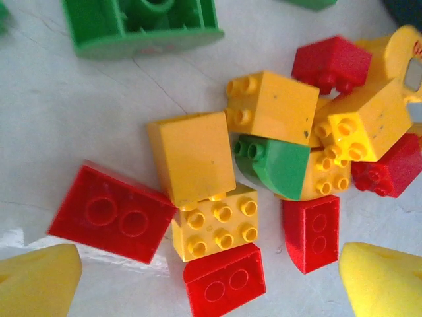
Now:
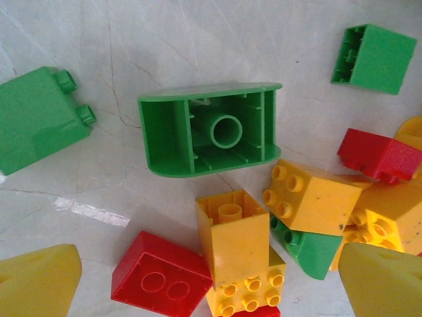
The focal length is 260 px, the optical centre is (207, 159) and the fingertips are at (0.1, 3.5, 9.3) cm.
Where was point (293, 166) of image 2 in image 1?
[245, 75]
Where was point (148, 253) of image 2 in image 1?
[88, 168]
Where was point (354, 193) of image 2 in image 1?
[312, 93]
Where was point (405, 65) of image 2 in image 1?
out of view
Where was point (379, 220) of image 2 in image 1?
[342, 119]
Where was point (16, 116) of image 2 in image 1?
out of view
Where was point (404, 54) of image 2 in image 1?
out of view
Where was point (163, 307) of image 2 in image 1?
[119, 246]
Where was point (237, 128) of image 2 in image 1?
out of view
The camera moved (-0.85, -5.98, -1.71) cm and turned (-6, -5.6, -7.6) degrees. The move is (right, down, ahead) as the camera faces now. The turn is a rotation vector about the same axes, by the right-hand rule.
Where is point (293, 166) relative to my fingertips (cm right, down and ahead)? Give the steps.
Same point in image 1: (245, 75)
Lens distortion: small
Corrected for the turn = (245, 75) rotated by (6, 5.6, 7.6) degrees = (287, 50)
Disparity in y = 50 - 166 = -116 px
Pixels from centre = 50 - 159 = -109 px
Depth = (focal length · move down - pixels from centre · move ahead) / disparity = (260 · (-5.98) - (-109) · (-1.71)) / (-116) = (-1554.8 - 186.39) / (-116) = -1741.19 / (-116) = 15.0 cm
Right of the camera = (x - centre x) · depth / focal length = (293 - 207) · 15.0 / 260 = 5.0 cm
Down from the camera = (y - centre y) · depth / focal length = (166 - 159) · 15.0 / 260 = 0.4 cm
From the fingertips = (right, down, depth) - fingertips = (5.0, 0.4, 15.0) - (0.1, 3.5, 9.3) = (4.9, -3.1, 5.7) cm
Is that point where the fingertips would close? no
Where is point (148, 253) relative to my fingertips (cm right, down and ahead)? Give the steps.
Same point in image 1: (88, 168)
Lens distortion: small
Corrected for the turn = (88, 168) rotated by (6, 5.6, 7.6) degrees = (119, 127)
Disparity in y = 127 - 253 = -126 px
Pixels from centre = 127 - 159 = -32 px
Depth = (focal length · move down - pixels from centre · move ahead) / disparity = (260 · (-5.98) - (-32) · (-1.71)) / (-126) = (-1554.8 - 54.72) / (-126) = -1609.52 / (-126) = 12.8 cm
Right of the camera = (x - centre x) · depth / focal length = (148 - 207) · 12.8 / 260 = -2.9 cm
Down from the camera = (y - centre y) · depth / focal length = (253 - 159) · 12.8 / 260 = 4.6 cm
From the fingertips = (right, down, depth) - fingertips = (-2.9, 4.6, 12.8) - (0.1, 3.5, 9.3) = (-3.0, 1.1, 3.5) cm
Is that point where the fingertips would close? no
